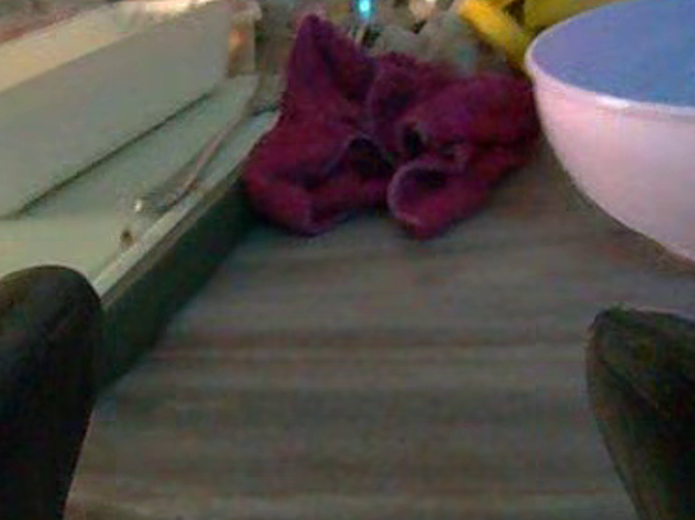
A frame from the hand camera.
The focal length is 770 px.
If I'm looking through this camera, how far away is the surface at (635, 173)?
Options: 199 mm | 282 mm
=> 199 mm
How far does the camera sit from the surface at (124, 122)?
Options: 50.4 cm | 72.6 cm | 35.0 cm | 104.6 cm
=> 35.0 cm
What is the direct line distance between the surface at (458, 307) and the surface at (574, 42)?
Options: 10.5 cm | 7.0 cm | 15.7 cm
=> 10.5 cm
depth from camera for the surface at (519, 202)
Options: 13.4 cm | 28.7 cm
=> 28.7 cm
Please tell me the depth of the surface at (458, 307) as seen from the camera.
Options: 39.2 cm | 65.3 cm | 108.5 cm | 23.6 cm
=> 23.6 cm
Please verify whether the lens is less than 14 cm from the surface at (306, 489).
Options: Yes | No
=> No
